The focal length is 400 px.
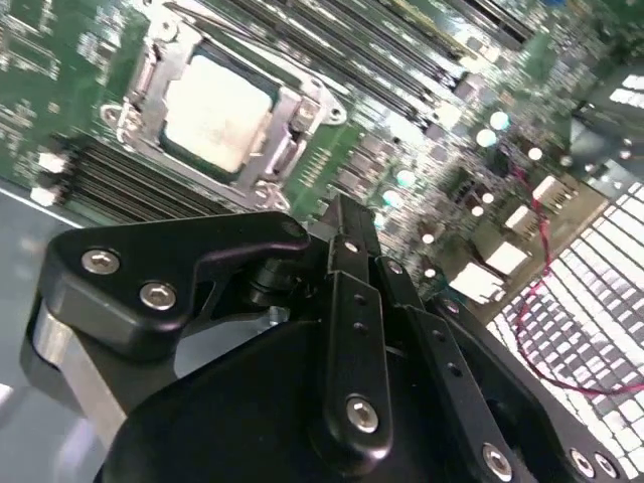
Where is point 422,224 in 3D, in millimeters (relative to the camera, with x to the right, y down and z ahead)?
(55, -7, 216)

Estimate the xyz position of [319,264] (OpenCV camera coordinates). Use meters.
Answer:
(0.000, 0.007, 0.117)

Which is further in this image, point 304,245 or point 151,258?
point 304,245

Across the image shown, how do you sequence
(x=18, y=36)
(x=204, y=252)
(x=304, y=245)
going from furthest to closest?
(x=18, y=36) > (x=304, y=245) > (x=204, y=252)

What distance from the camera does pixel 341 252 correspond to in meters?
0.116

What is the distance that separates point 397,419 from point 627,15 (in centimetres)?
19.6

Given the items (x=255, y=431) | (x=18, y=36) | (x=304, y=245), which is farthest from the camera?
(x=18, y=36)

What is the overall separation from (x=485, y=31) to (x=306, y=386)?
17.0 cm

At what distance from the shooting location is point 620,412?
0.247m

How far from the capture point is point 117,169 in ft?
0.680

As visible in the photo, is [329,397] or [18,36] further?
[18,36]

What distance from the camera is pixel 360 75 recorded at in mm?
183

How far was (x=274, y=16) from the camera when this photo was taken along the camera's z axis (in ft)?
0.562

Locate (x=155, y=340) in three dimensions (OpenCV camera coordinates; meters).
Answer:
(-0.028, 0.018, 0.068)

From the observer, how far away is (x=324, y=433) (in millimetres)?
61

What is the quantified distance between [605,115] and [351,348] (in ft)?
0.553

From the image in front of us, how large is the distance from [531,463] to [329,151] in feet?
0.507

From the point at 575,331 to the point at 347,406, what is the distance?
24.2 centimetres

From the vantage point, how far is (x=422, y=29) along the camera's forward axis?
0.173 metres

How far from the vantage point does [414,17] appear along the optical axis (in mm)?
171

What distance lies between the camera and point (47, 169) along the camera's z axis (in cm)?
19.4

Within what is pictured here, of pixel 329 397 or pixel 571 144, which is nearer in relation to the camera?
pixel 329 397

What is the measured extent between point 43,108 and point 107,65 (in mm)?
42
